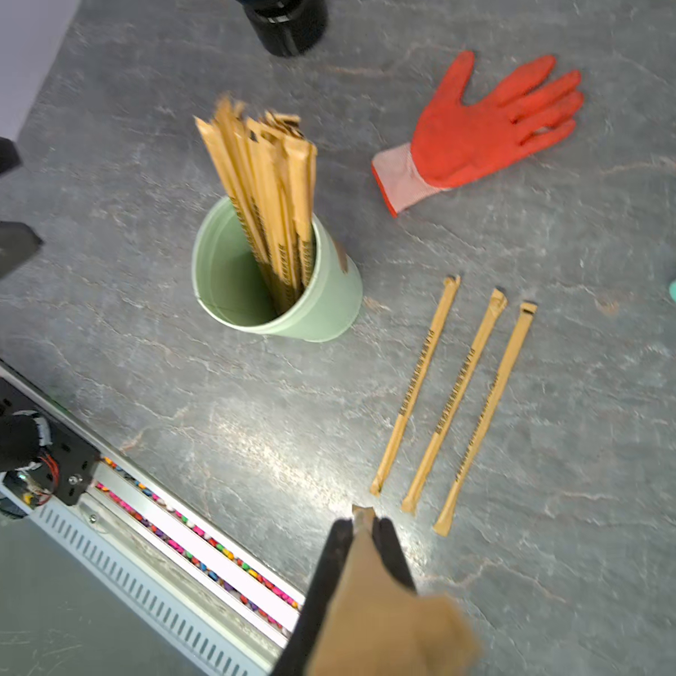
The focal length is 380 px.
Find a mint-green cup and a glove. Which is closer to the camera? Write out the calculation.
Mint-green cup: pixel (228, 285), depth ≈ 33.5 cm
Glove: pixel (468, 142), depth ≈ 40.8 cm
Depths: 33.5 < 40.8
Answer: mint-green cup
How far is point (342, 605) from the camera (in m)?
0.069
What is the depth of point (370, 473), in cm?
40.8
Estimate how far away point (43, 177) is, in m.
0.531
